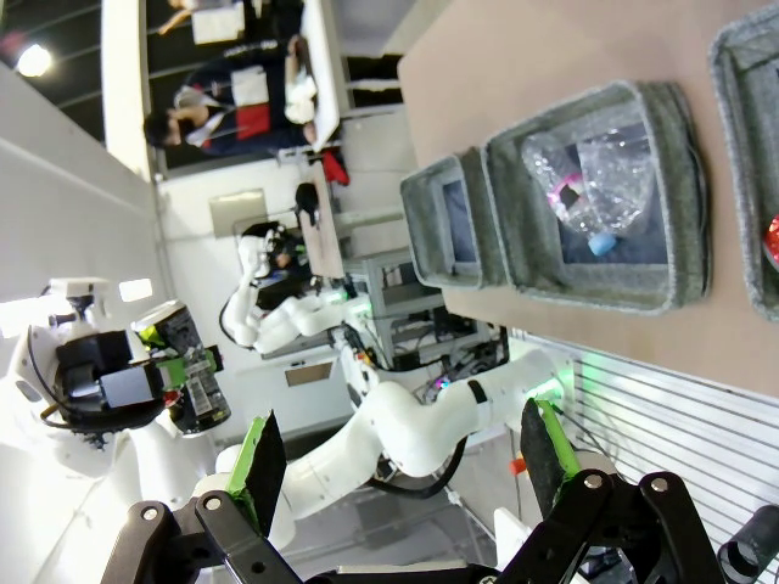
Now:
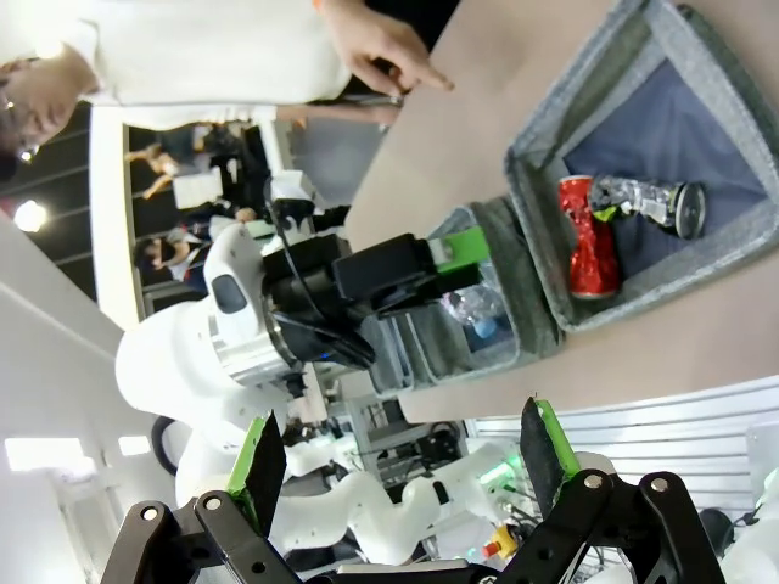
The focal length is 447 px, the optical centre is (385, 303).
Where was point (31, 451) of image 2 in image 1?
[25, 314]
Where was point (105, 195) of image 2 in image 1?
[117, 33]
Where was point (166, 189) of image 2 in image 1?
[184, 24]
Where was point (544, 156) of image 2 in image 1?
[759, 59]
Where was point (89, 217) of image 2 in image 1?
[99, 56]
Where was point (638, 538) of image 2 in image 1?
on the gripper
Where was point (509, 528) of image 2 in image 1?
hidden
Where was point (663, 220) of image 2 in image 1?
out of view
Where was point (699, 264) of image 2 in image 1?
out of view
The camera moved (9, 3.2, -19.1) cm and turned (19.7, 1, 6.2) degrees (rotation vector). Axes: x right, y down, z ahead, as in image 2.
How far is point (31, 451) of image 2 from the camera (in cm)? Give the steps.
Match in image 1: (25, 314)
Lens distortion: too large to triangulate
Depth ~ 174.3 cm
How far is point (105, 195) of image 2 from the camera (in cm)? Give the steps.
Match in image 1: (117, 33)
Lens distortion: too large to triangulate
Depth ~ 547.4 cm
